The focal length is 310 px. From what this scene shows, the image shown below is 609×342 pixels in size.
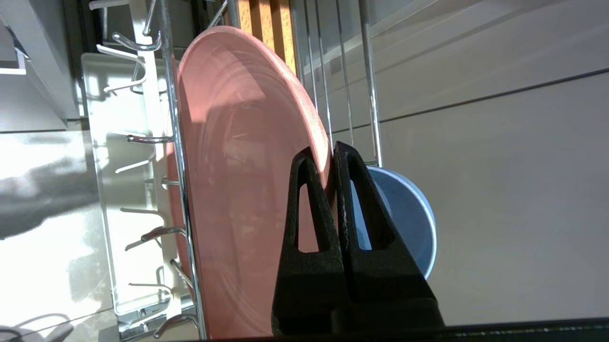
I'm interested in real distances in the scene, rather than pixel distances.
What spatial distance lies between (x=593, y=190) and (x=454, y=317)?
0.207 m

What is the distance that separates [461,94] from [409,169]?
0.370ft

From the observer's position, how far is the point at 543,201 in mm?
291

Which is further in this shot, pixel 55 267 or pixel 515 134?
pixel 55 267

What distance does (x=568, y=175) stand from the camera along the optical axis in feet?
0.898

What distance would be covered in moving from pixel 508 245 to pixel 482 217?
0.037m

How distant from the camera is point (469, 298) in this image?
356 millimetres

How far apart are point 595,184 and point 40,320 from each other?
791 mm

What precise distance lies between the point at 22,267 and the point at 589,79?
80.3 cm

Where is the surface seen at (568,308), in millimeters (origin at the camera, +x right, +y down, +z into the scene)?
(240, 122, 279)

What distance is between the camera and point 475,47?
1.098 feet

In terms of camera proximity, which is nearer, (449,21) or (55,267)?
(449,21)

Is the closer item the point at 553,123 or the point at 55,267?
the point at 553,123

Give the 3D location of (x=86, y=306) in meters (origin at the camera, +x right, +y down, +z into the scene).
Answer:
(-0.399, 0.243, 0.562)

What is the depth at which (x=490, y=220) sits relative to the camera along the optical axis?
1.090ft

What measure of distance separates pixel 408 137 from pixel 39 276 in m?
0.651

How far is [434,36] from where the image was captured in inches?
14.22

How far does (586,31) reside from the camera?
0.257m

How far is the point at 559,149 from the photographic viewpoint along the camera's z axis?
0.278 m

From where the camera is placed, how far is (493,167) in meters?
0.328

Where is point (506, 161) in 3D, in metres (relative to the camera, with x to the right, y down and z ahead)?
(0.208, -0.013, 0.316)
